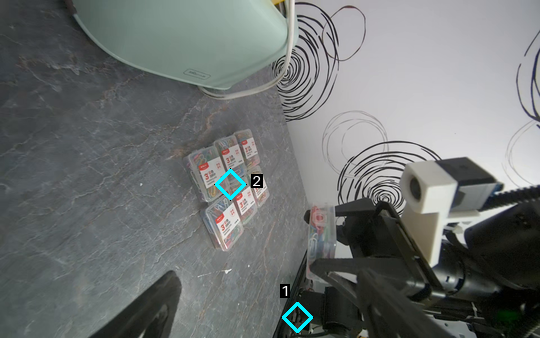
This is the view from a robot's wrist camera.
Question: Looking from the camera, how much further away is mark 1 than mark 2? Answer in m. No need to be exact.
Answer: Approx. 0.12 m

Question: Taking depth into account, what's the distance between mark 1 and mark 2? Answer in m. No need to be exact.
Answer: Approx. 0.35 m

